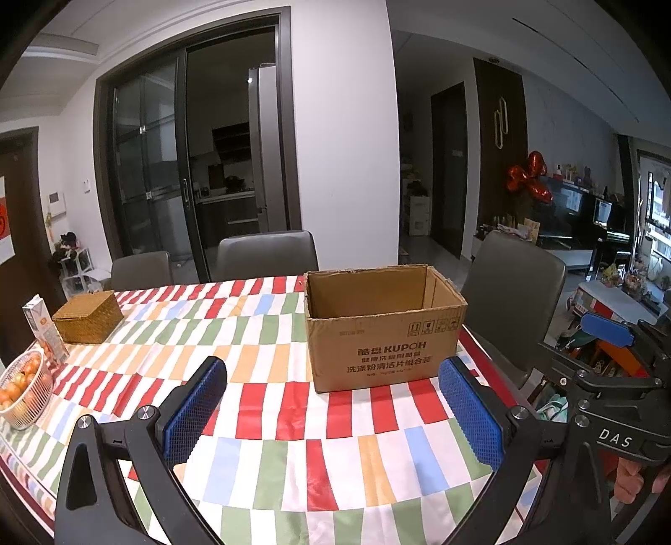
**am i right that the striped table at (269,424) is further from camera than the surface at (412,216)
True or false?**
False

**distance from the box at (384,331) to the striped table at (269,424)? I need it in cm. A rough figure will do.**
21

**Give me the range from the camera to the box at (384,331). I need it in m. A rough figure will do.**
0.33

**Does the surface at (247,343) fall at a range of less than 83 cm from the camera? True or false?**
True

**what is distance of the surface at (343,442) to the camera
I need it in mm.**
303

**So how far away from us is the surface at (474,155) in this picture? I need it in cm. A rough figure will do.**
205

